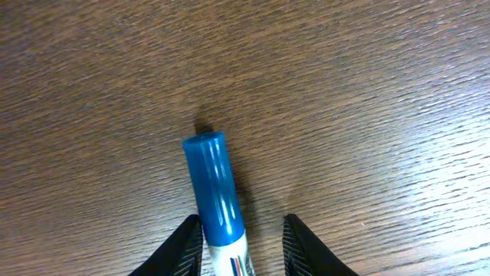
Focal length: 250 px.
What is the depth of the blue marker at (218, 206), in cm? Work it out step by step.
Actual size ≈ 1.4 cm
Edges: (198, 211), (238, 202)
Size in pixels = sqrt((238 - 198)^2 + (211 - 202)^2) = 41 px
Depth = focal length * actual size / size in pixels = 250 * 1.4 / 41 = 8.5 cm
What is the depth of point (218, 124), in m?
0.09
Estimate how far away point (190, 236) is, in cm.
7.6
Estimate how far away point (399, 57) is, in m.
0.08
